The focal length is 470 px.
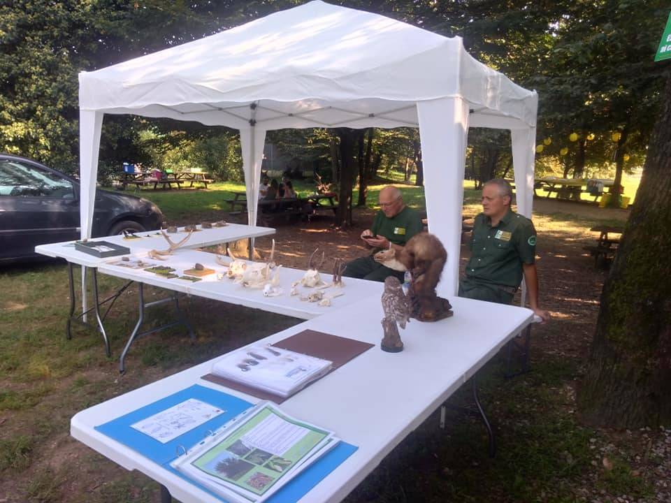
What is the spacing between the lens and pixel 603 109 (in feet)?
21.7

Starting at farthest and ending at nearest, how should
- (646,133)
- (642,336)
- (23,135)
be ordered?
1. (646,133)
2. (23,135)
3. (642,336)

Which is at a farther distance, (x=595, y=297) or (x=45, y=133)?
(x=45, y=133)

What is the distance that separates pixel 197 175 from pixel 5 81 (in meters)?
13.2

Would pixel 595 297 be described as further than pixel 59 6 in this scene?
No

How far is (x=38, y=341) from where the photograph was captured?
4121 mm

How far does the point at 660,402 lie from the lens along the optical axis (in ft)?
8.91

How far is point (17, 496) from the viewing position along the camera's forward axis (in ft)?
7.70

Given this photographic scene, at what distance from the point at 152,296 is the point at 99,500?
3427 mm

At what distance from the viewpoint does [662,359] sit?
265cm

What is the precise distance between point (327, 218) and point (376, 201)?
4966 millimetres

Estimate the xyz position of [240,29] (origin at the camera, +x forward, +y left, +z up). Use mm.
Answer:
(4395, 896, 2084)

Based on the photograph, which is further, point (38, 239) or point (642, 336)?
point (38, 239)

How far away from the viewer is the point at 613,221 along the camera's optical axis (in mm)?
13281

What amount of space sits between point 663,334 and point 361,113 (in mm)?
3736

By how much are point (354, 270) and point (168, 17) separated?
20.5ft

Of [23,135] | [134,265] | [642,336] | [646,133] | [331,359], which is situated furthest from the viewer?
[646,133]

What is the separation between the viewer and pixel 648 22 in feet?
17.2

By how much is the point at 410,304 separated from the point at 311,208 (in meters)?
9.34

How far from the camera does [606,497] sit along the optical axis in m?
2.31

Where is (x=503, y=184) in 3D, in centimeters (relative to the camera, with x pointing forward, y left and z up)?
(332, -119, 47)

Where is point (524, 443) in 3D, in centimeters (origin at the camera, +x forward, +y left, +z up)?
(275, -111, -113)

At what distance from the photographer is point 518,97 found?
374 centimetres
